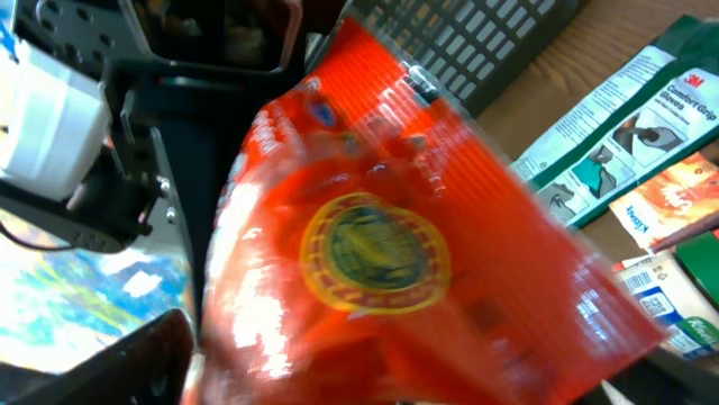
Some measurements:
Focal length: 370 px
pixel column 322, row 260 depth (from camera): 6.8 centimetres
pixel column 322, row 260 / pixel column 296, row 260 distance: 0.5 centimetres
pixel column 702, row 90 distance from viewpoint: 31.3 centimetres
farther object (pixel column 128, row 299 | pixel column 343, row 377): pixel column 128, row 299
pixel column 296, row 260 camera depth: 6.9 centimetres
